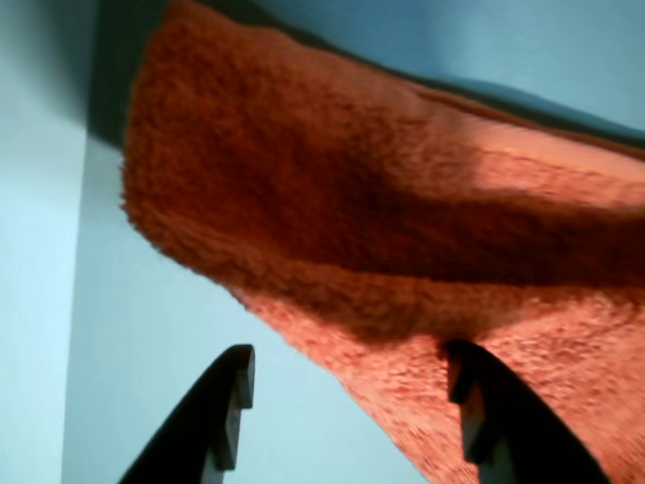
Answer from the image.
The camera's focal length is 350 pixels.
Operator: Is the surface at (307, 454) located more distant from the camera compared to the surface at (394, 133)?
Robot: yes
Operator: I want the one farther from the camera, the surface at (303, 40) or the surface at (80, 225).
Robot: the surface at (80, 225)
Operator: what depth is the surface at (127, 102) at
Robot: around 8.2 cm
